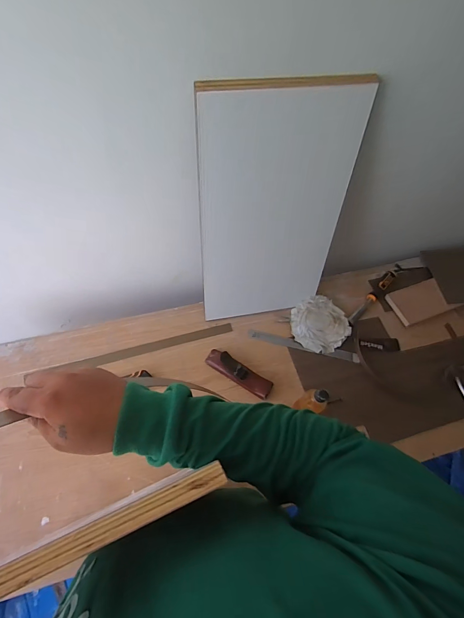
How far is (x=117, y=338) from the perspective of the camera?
0.900m

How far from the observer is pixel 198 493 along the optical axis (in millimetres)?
252

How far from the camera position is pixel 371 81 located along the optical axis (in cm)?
68.3

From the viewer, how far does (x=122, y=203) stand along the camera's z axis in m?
1.048

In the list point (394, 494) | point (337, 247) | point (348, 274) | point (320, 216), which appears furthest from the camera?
point (337, 247)

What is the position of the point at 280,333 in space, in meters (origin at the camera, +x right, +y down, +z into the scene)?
(0.142, 0.081, 0.962)

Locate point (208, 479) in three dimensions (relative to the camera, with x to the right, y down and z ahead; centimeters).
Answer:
(-2.1, 15.1, 26.0)

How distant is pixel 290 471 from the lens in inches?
12.52

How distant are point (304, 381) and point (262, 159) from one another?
0.590 m

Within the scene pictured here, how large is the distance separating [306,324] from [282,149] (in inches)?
17.95

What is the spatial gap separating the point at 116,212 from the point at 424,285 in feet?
3.455

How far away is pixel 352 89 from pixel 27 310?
1.178m

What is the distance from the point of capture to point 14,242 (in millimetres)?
1066

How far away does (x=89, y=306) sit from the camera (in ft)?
3.749

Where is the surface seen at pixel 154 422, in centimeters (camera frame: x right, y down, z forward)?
(-7.5, 11.1, 29.2)

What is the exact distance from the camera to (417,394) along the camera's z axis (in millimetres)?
924

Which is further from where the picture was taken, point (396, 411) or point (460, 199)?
point (460, 199)

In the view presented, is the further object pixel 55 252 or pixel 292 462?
pixel 55 252

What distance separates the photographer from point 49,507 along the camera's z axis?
0.667 m

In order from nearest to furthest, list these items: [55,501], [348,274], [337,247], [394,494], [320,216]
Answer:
[394,494] < [55,501] < [320,216] < [348,274] < [337,247]

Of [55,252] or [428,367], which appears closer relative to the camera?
[428,367]

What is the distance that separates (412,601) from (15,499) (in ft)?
2.751

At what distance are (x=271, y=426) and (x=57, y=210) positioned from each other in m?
1.022
